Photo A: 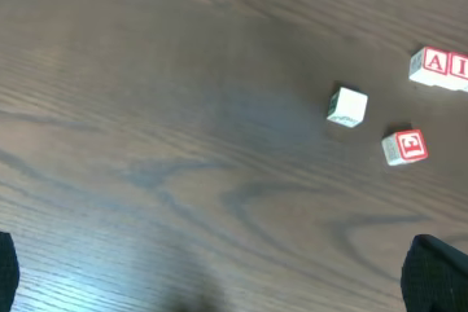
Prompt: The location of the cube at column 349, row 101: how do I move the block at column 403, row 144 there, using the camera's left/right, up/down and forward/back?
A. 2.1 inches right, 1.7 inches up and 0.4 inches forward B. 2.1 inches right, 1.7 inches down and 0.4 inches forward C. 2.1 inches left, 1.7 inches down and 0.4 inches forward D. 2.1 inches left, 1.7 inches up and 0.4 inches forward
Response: D

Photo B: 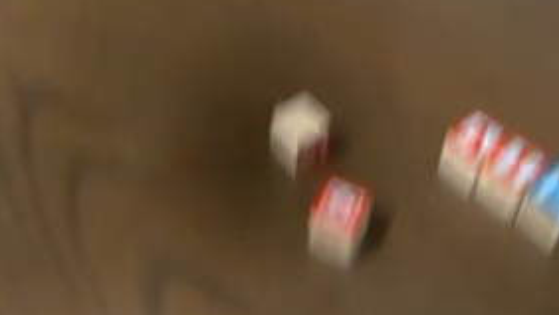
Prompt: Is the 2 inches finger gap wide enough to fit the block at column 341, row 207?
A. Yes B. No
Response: A

